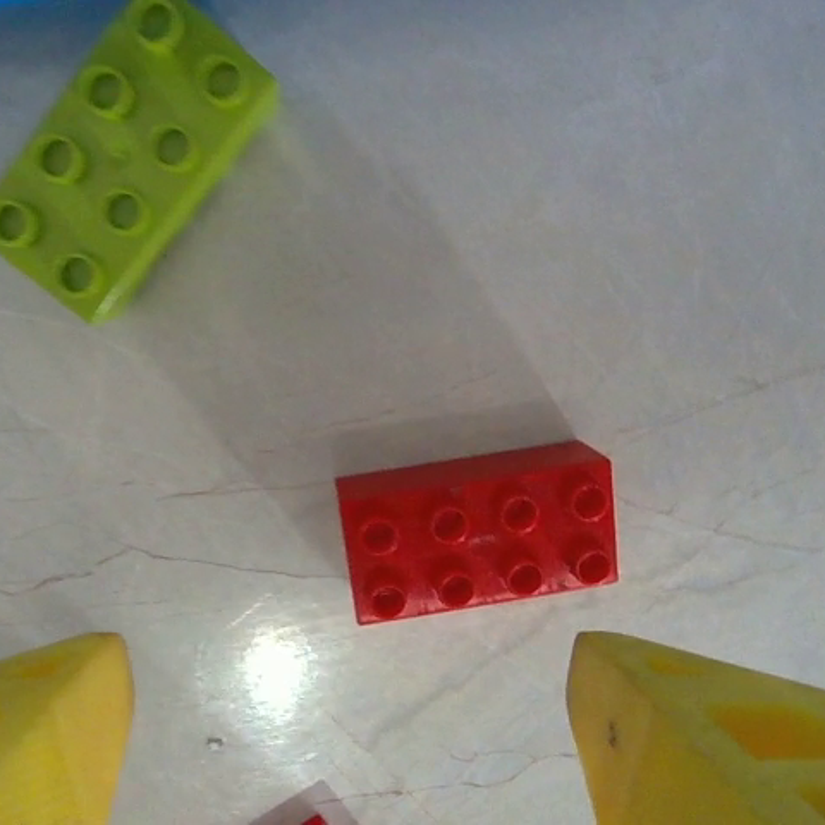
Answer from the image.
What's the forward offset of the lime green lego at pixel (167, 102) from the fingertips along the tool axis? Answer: 7.9 cm
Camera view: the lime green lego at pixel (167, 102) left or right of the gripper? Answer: left
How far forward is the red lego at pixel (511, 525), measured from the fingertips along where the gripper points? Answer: 5.8 cm
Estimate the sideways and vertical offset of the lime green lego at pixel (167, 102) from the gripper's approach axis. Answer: left 3.5 cm and up 7.0 cm
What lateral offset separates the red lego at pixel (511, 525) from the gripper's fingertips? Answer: right 3.8 cm
